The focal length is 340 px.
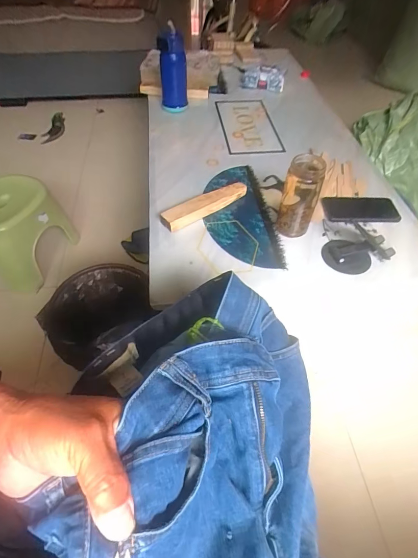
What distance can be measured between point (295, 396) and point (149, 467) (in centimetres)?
19.1

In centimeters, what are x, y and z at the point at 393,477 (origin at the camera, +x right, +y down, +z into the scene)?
(42.5, 45.5, 76.6)

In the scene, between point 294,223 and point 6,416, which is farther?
point 294,223

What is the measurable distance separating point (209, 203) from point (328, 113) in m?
0.582

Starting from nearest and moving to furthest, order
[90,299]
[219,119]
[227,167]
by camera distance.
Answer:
1. [90,299]
2. [227,167]
3. [219,119]

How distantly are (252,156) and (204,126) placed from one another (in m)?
0.194

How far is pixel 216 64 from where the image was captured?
1.278 m

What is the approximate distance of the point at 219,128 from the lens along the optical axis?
1002mm

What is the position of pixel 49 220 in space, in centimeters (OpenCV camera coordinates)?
(-51.7, -18.9, 108.5)

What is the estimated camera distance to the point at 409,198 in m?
1.278

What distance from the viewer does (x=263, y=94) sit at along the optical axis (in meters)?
1.197

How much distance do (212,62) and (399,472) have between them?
141.8 centimetres

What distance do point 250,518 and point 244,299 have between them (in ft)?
0.684

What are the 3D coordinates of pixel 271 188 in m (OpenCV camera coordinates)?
(0.153, -0.221, 0.831)

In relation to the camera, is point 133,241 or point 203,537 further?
point 133,241

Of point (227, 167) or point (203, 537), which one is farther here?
point (227, 167)

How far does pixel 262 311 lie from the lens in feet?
1.276

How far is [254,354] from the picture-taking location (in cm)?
32.7

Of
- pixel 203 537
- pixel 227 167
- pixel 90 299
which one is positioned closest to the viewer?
pixel 203 537

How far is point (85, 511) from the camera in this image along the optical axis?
0.702 feet

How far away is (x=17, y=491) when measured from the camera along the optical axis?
9.26 inches

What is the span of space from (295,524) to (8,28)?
2.161 meters

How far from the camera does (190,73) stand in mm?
1160
